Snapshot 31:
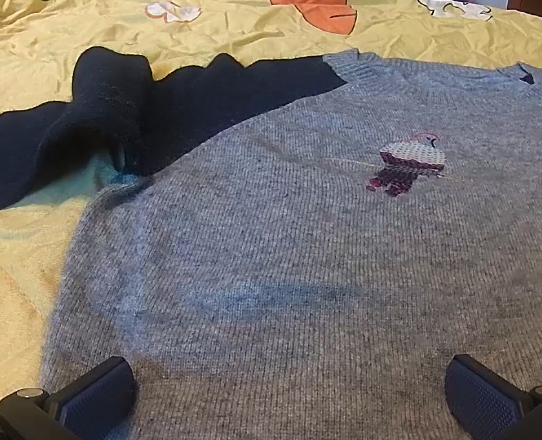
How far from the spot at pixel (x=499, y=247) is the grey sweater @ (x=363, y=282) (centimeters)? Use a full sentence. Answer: In the real scene, the grey sweater @ (x=363, y=282) and the spot at pixel (x=499, y=247) are separated by 6.6 cm, point to point.
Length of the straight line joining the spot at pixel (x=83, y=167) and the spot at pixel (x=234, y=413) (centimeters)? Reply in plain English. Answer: Straight-line distance, the spot at pixel (x=83, y=167) to the spot at pixel (x=234, y=413): 15.8 cm.
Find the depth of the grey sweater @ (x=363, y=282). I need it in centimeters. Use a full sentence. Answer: The camera's distance to the grey sweater @ (x=363, y=282) comes out to 17.4 cm.
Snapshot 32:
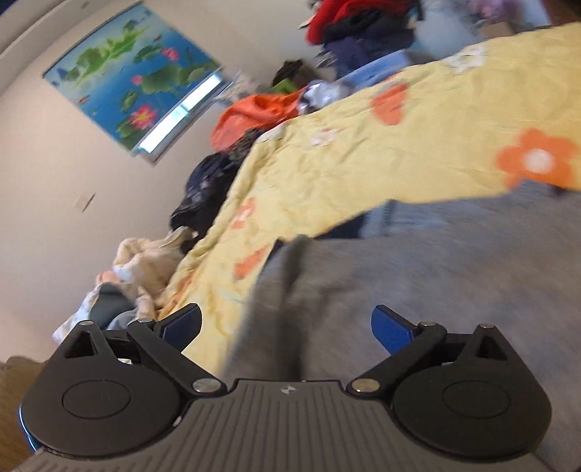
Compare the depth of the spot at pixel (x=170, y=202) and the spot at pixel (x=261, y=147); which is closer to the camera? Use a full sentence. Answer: The spot at pixel (x=170, y=202) and the spot at pixel (x=261, y=147) differ in depth, and the closer of them is the spot at pixel (x=261, y=147).
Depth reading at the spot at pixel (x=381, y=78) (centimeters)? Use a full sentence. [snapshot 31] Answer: The estimated depth of the spot at pixel (x=381, y=78) from the camera is 34.7 cm.
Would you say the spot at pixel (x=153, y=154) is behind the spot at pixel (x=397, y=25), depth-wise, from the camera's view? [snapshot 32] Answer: Yep.
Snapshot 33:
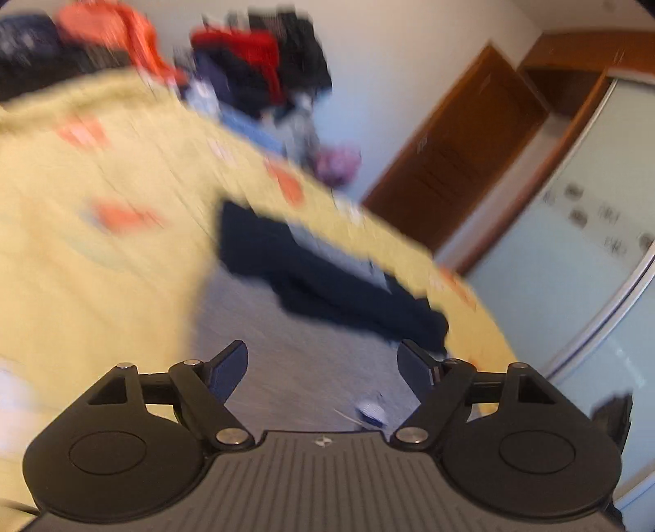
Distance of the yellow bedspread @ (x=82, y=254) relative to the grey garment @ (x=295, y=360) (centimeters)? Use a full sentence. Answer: The distance of the grey garment @ (x=295, y=360) from the yellow bedspread @ (x=82, y=254) is about 21.7 cm.
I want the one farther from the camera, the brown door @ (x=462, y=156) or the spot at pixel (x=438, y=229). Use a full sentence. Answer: For the brown door @ (x=462, y=156) versus the spot at pixel (x=438, y=229), the deeper object is the spot at pixel (x=438, y=229).
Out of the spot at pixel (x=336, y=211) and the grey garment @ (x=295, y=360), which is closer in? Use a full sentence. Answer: In the comparison between the spot at pixel (x=336, y=211) and the grey garment @ (x=295, y=360), the closer to the camera is the grey garment @ (x=295, y=360).
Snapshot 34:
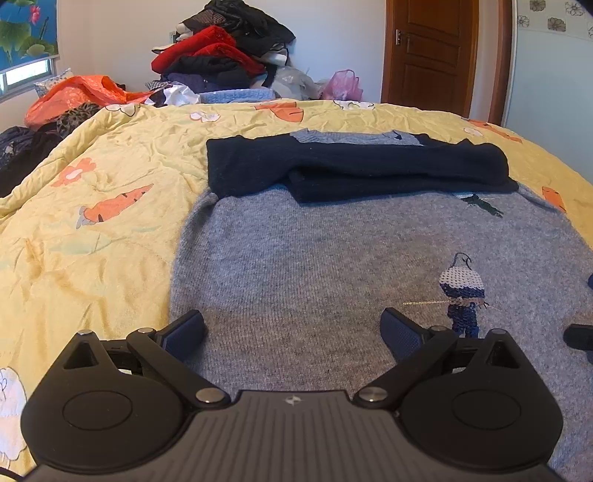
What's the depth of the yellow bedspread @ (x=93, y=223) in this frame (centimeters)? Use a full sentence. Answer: The distance between the lens and the yellow bedspread @ (x=93, y=223) is 22.1 cm.
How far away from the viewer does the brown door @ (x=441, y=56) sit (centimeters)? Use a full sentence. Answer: In camera coordinates, the brown door @ (x=441, y=56) has a depth of 173.6 cm.
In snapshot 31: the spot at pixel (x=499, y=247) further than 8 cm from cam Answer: Yep.
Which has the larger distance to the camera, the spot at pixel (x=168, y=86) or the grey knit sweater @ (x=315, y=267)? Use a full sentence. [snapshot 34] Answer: When the spot at pixel (x=168, y=86) and the grey knit sweater @ (x=315, y=267) are compared by camera distance, the farther is the spot at pixel (x=168, y=86).
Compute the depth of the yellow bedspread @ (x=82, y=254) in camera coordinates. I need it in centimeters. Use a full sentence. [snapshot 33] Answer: The yellow bedspread @ (x=82, y=254) has a depth from the camera of 20.1 cm.
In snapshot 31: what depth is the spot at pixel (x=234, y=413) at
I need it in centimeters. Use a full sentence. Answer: The photo places the spot at pixel (x=234, y=413) at a depth of 13.2 cm.
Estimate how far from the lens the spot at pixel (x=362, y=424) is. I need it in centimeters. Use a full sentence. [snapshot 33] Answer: The camera's distance to the spot at pixel (x=362, y=424) comes out to 26.2 cm.
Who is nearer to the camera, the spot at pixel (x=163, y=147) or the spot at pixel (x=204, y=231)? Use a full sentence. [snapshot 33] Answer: Weighing the spot at pixel (x=163, y=147) against the spot at pixel (x=204, y=231) for camera distance, the nearer is the spot at pixel (x=204, y=231).
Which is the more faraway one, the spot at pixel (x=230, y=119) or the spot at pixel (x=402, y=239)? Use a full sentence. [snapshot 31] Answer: Of the spot at pixel (x=230, y=119) and the spot at pixel (x=402, y=239), the camera is farther from the spot at pixel (x=230, y=119).
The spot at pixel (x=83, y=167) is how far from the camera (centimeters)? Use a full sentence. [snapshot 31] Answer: In camera coordinates, the spot at pixel (x=83, y=167) has a depth of 23.6 cm.
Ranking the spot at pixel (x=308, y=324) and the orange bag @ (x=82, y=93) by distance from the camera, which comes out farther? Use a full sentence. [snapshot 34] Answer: Comparing how far the spot at pixel (x=308, y=324) and the orange bag @ (x=82, y=93) are from the camera, the farther is the orange bag @ (x=82, y=93).
